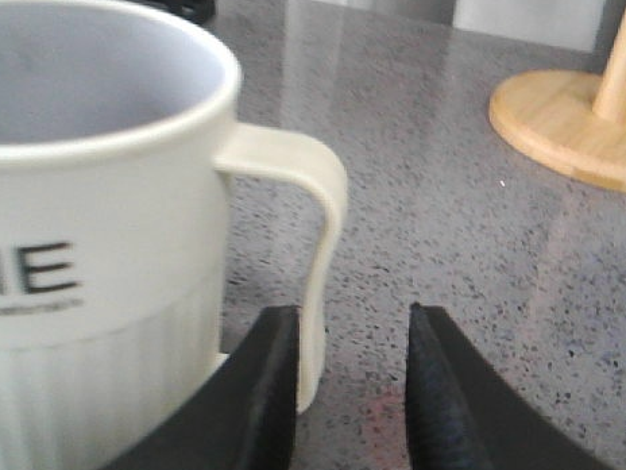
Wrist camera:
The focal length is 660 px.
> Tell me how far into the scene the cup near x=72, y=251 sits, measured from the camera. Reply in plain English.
Estimated at 11.9 centimeters.
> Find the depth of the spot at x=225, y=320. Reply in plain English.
Looks like 21.4 centimeters.
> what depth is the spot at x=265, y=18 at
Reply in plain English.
46.4 centimeters or so.
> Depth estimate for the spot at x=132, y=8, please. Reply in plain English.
Roughly 16.2 centimeters from the viewpoint.
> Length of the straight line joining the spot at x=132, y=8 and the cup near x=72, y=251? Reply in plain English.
Straight line: 7.2 centimeters.
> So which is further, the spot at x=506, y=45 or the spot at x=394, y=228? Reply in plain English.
The spot at x=506, y=45, I'd say.
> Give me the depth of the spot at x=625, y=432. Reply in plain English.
The depth is 19.0 centimeters.
